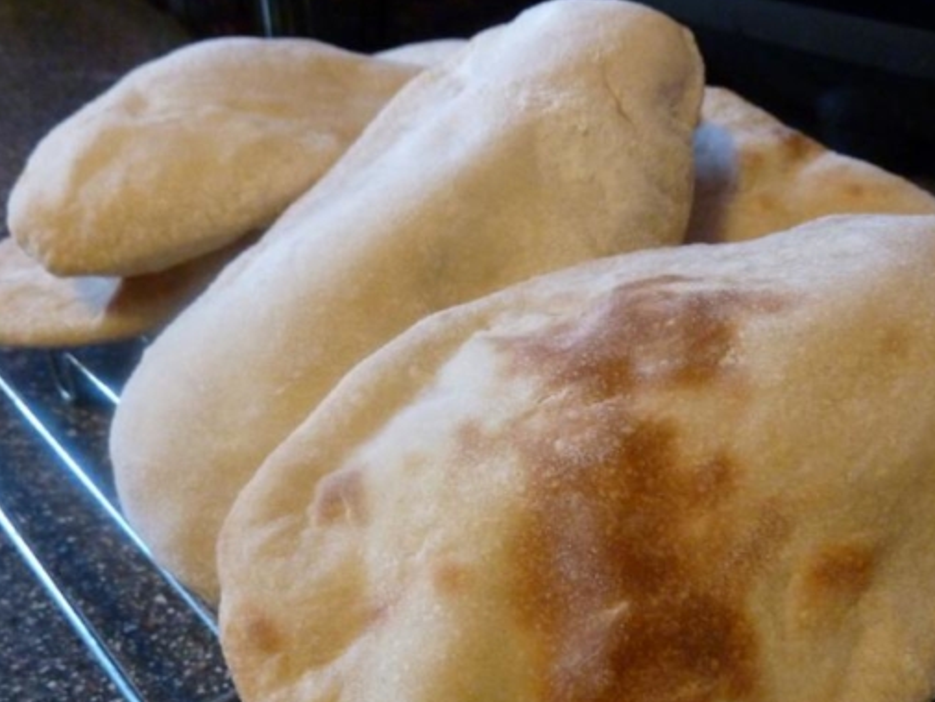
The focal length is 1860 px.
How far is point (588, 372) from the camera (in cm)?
34.4
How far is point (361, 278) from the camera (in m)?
0.389
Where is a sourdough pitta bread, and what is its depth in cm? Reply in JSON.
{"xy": [411, 242], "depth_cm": 39.1}
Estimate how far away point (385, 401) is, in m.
0.360
